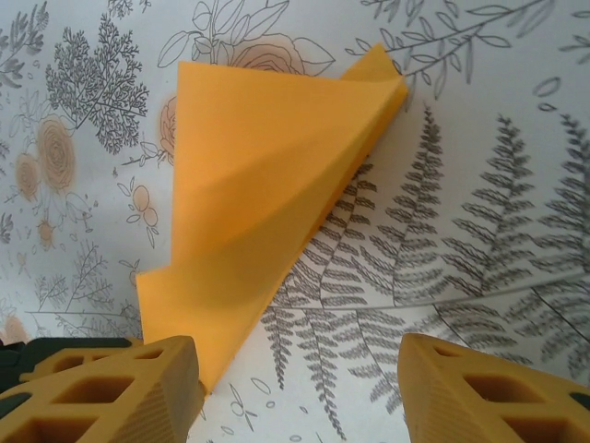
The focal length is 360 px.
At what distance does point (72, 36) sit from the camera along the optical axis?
0.176 meters

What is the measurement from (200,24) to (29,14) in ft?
0.426

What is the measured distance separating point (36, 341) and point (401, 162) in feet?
0.519

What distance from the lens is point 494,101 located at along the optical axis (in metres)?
0.087

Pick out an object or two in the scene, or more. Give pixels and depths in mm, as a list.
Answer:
- plane [267,185]: 118 mm

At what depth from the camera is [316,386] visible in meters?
0.131

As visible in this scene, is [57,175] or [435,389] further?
[57,175]

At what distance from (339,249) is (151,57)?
11.1 cm

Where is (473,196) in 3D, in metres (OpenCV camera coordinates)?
(0.046, -0.006, 0.093)

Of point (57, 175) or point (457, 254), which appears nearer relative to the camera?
point (457, 254)

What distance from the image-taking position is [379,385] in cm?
11.7

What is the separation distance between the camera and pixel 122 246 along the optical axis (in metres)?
0.182

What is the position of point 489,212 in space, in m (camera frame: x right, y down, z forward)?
(0.049, -0.002, 0.092)

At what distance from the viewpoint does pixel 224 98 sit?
120 millimetres

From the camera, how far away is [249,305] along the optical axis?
130mm

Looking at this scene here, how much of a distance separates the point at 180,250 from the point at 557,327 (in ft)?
0.399

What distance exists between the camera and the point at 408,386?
0.288 ft

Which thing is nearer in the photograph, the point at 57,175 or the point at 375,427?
the point at 375,427
